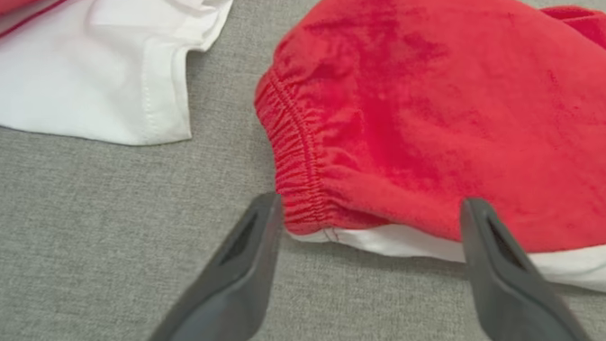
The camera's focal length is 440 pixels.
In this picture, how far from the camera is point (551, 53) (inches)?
approximately 6.5 inches
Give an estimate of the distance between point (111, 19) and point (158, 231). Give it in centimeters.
approximately 11.3 centimeters
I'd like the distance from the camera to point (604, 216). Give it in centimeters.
approximately 15.0 centimeters
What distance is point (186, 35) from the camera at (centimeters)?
approximately 21.8 centimeters
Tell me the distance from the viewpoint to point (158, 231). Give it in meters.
approximately 0.168 meters
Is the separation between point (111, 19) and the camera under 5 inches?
no
